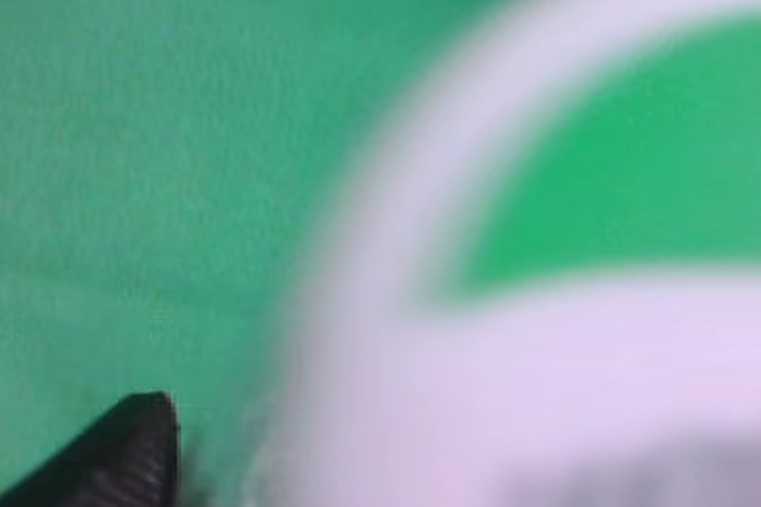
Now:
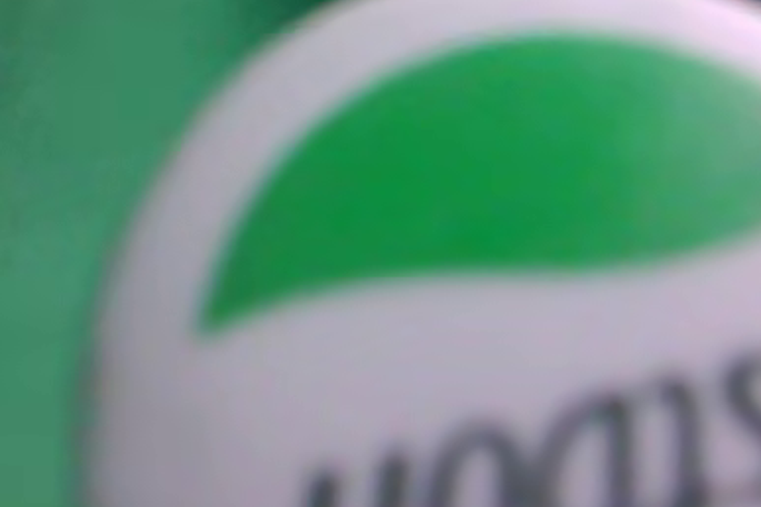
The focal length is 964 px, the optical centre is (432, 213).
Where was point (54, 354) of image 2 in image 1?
out of view
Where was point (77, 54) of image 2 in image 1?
out of view
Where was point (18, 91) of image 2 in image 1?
out of view
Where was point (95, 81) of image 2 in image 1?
out of view
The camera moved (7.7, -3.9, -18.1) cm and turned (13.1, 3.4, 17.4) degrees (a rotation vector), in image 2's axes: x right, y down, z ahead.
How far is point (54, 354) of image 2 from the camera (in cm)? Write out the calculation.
In image 1: out of view, so can't triangulate
Depth by eye ≈ 42.5 cm
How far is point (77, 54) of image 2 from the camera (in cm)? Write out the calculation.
In image 1: out of view, so can't triangulate
Depth by eye ≈ 52.9 cm
